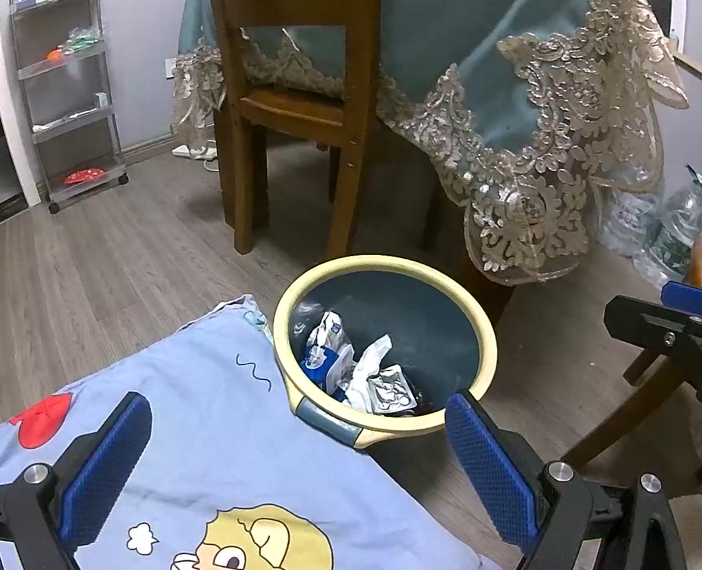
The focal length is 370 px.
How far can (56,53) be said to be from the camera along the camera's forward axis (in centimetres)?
72.9

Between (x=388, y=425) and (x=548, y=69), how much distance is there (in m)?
0.401

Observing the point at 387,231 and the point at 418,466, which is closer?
the point at 418,466

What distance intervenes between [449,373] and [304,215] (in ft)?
2.367

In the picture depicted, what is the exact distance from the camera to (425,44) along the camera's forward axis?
40.1 cm

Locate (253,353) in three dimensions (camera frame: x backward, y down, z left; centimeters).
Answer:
(-38.9, 7.5, 10.6)

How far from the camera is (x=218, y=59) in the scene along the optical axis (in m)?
0.643

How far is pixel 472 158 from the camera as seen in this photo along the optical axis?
440 mm

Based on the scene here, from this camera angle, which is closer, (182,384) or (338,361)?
(182,384)

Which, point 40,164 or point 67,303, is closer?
point 67,303

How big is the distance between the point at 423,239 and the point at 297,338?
2.111 feet

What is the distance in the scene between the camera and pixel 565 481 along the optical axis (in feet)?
0.219

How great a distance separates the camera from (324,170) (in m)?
1.345

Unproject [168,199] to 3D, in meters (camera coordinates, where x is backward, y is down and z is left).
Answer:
(-1.103, -0.296, 0.605)

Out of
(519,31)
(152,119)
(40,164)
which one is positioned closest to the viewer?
(519,31)

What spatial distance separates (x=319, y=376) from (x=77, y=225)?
41.24 inches

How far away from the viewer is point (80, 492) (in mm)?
55

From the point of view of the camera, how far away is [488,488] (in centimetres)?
8.3

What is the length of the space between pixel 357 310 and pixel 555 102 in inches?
15.25

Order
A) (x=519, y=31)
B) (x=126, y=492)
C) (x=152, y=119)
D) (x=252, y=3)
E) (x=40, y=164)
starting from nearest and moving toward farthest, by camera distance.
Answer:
1. (x=126, y=492)
2. (x=519, y=31)
3. (x=252, y=3)
4. (x=40, y=164)
5. (x=152, y=119)

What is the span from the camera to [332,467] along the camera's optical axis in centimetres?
30.8

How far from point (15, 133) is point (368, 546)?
1603 mm

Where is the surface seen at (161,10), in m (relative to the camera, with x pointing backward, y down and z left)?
(-1.043, -1.151, 0.719)
